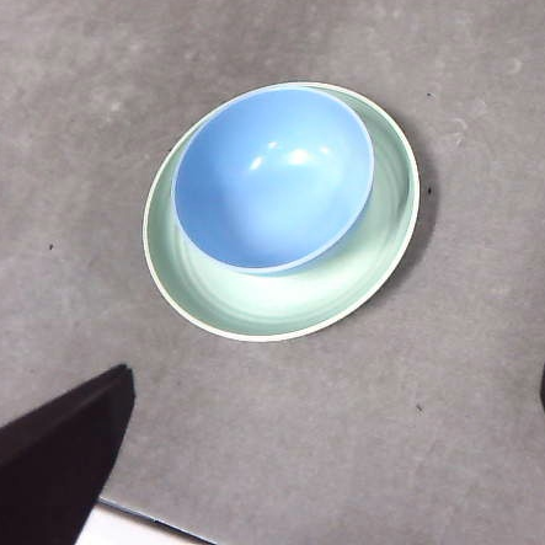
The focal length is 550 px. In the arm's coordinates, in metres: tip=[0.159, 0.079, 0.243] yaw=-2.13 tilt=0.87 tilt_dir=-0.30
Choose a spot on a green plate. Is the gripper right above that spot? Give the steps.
Green plate: pixel (290, 304)
Spot straight below the gripper: (449, 468)
Error right in the image ≈ -0.096 m
Error up in the image ≈ 0.103 m
Image right, in the arm's axes = (cos(yaw), sin(yaw)) = (cos(-2.13), sin(-2.13)) = (-0.531, -0.848)
Image up, in the arm's axes = (-sin(yaw), cos(yaw)) = (0.848, -0.531)
Move = error right × image right + error up × image up = -0.096 × (-0.531, -0.848) + 0.103 × (0.848, -0.531) = (0.138, 0.027) m
Goal = tip + move = (0.159, 0.079) + (0.138, 0.027) = (0.297, 0.106) m
Length of the move = √(0.138² + 0.027²) = 0.141 m
Lined up (within 0.02 m)? 0.141 ≥ 0.02, so no
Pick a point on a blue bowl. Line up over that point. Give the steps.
Blue bowl: pixel (273, 176)
Spot straight below the gripper: (449, 468)
Error right in the image ≈ -0.113 m
Error up in the image ≈ 0.205 m
Image right, in the arm's axes = (cos(yaw), sin(yaw)) = (cos(-2.13), sin(-2.13)) = (-0.531, -0.848)
Image up, in the arm's axes = (-sin(yaw), cos(yaw)) = (0.848, -0.531)
Move = error right × image right + error up × image up = -0.113 × (-0.531, -0.848) + 0.205 × (0.848, -0.531) = (0.234, -0.013) m
Goal = tip + move = (0.159, 0.079) + (0.234, -0.013) = (0.393, 0.066) m
Length of the move = √(0.234² + (-0.013)²) = 0.234 m
Lined up to begin with (within 0.02 m)? 0.234 ≥ 0.02, so no
